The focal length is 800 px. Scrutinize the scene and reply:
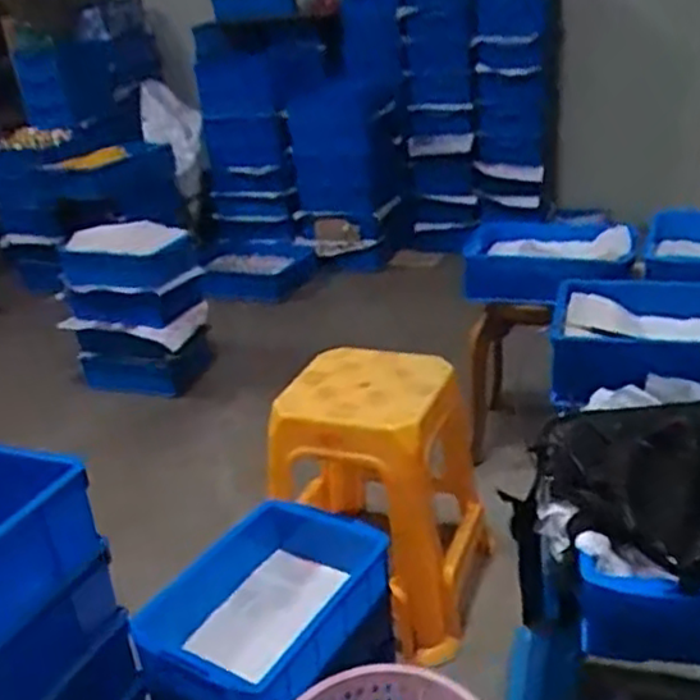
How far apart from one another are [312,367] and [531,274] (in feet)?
2.10

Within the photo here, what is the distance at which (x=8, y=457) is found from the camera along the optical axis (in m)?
0.99

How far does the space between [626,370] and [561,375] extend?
0.344ft

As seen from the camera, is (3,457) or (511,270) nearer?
(3,457)

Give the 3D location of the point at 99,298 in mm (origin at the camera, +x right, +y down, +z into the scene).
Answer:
(-761, -155, 2429)

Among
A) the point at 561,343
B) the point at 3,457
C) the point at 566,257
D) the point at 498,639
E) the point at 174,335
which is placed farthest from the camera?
the point at 174,335

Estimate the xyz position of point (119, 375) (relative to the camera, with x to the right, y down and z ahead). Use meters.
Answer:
(-0.734, 0.082, 2.540)

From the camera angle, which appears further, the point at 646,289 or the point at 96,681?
the point at 646,289

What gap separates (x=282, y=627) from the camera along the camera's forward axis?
1.26 metres

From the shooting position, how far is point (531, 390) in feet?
6.92

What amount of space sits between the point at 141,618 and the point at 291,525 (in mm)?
288

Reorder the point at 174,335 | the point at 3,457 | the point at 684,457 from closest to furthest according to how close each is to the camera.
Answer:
the point at 684,457
the point at 3,457
the point at 174,335

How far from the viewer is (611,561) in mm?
827

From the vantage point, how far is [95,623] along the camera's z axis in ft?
3.36

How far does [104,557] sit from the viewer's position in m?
1.03

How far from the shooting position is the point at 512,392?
2.13 m

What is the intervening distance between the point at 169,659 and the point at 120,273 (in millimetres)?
1567

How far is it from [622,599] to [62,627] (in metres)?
0.68

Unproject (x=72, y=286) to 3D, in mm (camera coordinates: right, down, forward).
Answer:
(-882, -203, 2542)

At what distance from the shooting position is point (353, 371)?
148.2cm

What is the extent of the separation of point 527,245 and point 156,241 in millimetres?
1122

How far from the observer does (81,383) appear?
2.63 m

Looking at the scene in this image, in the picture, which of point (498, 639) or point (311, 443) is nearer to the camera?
point (311, 443)
